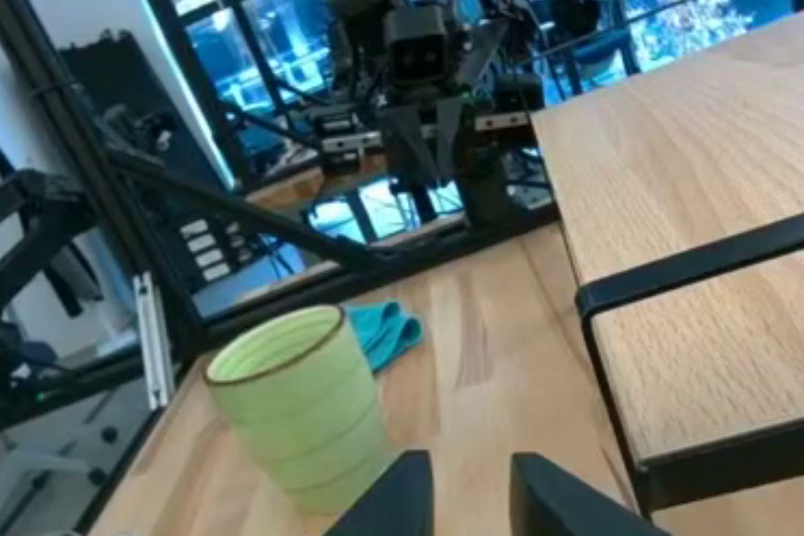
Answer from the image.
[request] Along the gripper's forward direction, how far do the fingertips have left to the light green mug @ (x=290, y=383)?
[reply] approx. 24.4 cm
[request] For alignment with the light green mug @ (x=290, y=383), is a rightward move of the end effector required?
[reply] no
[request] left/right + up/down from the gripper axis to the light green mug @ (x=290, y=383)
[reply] 7.9 cm left, then 8.3 cm down
